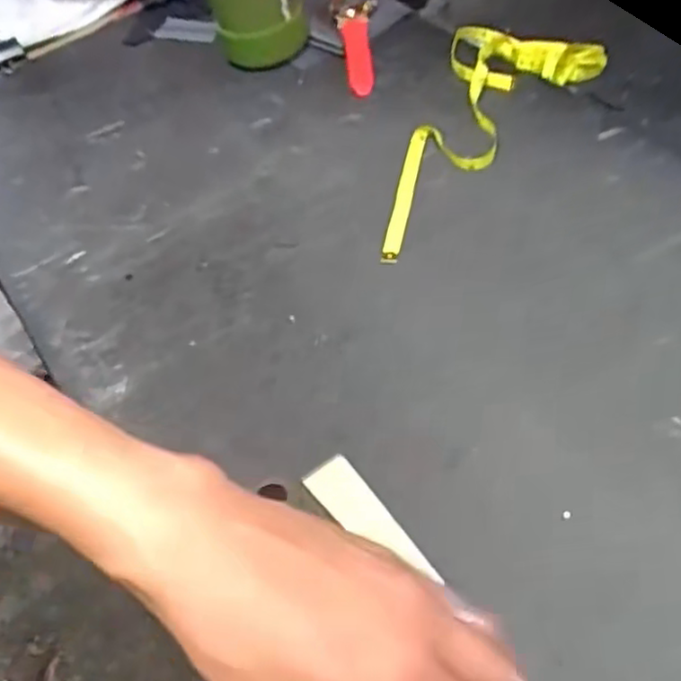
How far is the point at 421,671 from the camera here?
0.237m

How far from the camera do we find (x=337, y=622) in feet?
0.762

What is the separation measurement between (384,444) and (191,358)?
159 mm

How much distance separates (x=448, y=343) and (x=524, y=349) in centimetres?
5.1

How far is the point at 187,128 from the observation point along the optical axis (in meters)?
0.694

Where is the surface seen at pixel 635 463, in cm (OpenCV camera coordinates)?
(17.5, 7.3, 41.5)

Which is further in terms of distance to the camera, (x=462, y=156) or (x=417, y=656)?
(x=462, y=156)

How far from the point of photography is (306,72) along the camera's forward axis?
74.3 centimetres

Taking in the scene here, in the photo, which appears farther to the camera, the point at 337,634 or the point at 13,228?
the point at 13,228

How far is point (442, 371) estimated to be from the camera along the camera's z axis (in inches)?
18.28

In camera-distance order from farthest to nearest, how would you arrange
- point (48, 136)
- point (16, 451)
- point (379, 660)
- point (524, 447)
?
point (48, 136) > point (524, 447) > point (16, 451) > point (379, 660)

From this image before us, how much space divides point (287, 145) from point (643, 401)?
14.77 inches

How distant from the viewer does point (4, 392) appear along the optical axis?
28.0 centimetres

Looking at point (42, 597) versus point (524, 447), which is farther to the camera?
point (42, 597)

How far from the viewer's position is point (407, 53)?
2.395 ft

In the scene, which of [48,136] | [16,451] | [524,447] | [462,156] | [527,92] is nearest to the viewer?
[16,451]

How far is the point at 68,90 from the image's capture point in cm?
83.0

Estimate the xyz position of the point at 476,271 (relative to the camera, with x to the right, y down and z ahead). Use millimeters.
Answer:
(102, -51, 524)

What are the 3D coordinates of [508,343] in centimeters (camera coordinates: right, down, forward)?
(11.6, 0.2, 48.4)

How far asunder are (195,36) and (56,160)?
0.228m

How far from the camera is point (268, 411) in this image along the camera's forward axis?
1.510ft

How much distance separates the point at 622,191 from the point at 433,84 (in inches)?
9.27

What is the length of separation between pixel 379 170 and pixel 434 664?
427 millimetres
